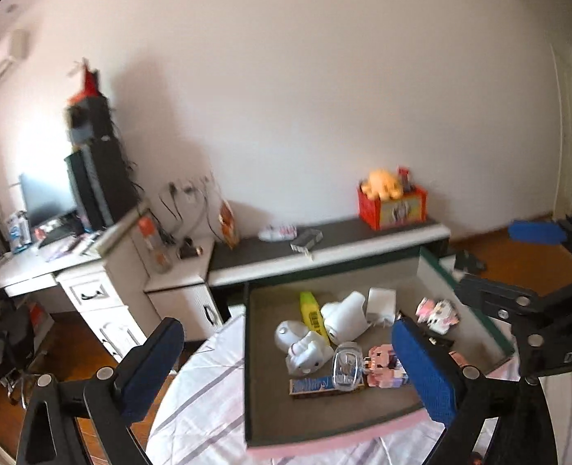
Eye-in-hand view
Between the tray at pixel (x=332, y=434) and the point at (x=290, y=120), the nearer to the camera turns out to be the tray at pixel (x=332, y=434).
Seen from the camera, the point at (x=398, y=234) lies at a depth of 110.5 centimetres.
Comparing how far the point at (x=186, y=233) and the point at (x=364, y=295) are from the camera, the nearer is the point at (x=364, y=295).
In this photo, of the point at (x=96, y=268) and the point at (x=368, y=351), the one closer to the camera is the point at (x=368, y=351).
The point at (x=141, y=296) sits 91.0 centimetres from the camera.
